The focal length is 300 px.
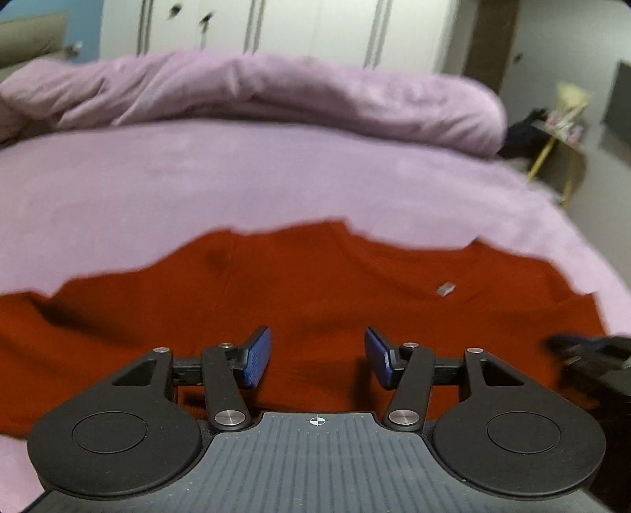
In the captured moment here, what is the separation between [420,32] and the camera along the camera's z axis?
1.46 metres

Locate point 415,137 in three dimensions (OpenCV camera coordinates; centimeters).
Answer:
(24.2, -30.3, 65.5)

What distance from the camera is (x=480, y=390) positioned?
0.07 meters

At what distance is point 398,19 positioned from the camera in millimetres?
1402

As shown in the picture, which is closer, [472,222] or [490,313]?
[490,313]

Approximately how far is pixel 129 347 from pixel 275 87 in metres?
0.60

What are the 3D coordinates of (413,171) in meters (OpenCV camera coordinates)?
(0.173, -0.162, 0.496)

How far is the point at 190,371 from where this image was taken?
92 millimetres

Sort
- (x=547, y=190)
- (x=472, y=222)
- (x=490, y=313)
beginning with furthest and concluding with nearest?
(x=547, y=190) > (x=472, y=222) > (x=490, y=313)

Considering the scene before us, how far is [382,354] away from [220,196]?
0.932ft

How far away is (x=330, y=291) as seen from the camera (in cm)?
22.5

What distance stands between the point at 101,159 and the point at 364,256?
466 millimetres

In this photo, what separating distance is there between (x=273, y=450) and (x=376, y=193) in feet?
1.24

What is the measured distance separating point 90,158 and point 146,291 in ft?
1.29

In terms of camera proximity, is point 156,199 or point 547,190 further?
point 547,190

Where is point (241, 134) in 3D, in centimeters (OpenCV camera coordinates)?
(-14.7, -24.9, 53.0)

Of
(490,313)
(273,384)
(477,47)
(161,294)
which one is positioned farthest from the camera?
(477,47)

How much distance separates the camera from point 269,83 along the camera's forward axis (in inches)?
22.24

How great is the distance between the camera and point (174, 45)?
55.11 inches

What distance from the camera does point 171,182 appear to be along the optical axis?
0.34 m

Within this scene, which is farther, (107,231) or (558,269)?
(558,269)

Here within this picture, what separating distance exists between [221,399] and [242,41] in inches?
81.46

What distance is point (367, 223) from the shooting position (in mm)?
327
